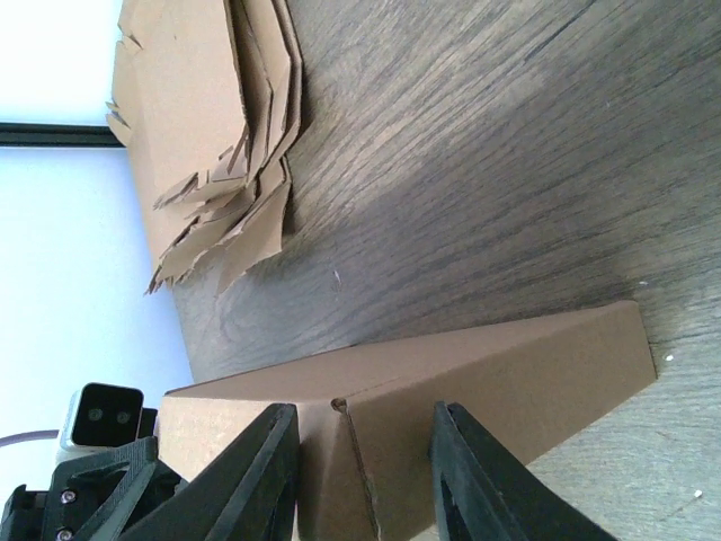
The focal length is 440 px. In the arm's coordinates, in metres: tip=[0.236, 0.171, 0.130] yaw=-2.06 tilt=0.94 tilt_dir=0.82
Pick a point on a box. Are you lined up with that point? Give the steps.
Box: pixel (539, 378)
Going straight down, the gripper lands at: (365, 429)
Offset right in the image ≈ 0.006 m
Offset up in the image ≈ -0.001 m
Image right, in the arm's axes = (cos(yaw), sin(yaw)) = (cos(-2.06), sin(-2.06)) = (-0.470, -0.883)
Image up, in the arm's axes = (-sin(yaw), cos(yaw)) = (0.883, -0.470)
Move = offset right × image right + offset up × image up = 0.006 × (-0.470, -0.883) + (-0.001) × (0.883, -0.470) = (-0.004, -0.005) m
New position = tip + move = (0.236, 0.171) + (-0.004, -0.005) = (0.232, 0.166) m
Length of the move = √((-0.004)² + (-0.005)²) = 0.006 m
Lined up (within 0.02 m)? 0.006 < 0.02, so yes
